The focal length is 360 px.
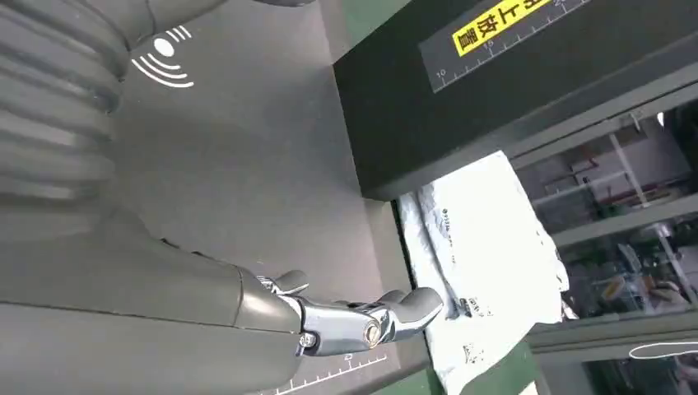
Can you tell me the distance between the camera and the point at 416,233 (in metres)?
0.367

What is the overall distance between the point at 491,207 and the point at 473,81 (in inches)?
7.60

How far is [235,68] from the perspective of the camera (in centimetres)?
25.1

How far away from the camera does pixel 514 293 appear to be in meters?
0.381

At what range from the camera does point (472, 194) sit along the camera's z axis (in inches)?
15.20

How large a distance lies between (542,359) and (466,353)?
1978 millimetres

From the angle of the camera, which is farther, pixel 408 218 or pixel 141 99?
pixel 408 218

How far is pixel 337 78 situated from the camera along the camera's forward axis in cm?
34.3

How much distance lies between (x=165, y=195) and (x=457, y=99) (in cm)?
19.9

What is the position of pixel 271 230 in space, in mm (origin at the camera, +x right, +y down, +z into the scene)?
(-49, 18, 220)

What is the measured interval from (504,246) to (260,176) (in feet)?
0.949

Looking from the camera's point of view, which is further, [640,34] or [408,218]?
[408,218]

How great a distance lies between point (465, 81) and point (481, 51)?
23mm

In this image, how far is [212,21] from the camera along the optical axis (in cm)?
25.1

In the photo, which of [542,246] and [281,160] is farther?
[542,246]

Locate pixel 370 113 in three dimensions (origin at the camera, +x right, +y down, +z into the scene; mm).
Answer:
(18, -76, 308)

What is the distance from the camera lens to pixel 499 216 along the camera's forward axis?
405 mm

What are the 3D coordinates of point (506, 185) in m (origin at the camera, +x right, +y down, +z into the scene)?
(0.196, -0.019, 0.445)

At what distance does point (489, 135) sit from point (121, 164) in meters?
0.216

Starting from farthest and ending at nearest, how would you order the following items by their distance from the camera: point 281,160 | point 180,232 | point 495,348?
point 495,348 > point 281,160 > point 180,232

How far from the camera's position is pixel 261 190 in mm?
227

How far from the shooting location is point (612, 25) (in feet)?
0.649

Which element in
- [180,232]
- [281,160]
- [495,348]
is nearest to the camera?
[180,232]
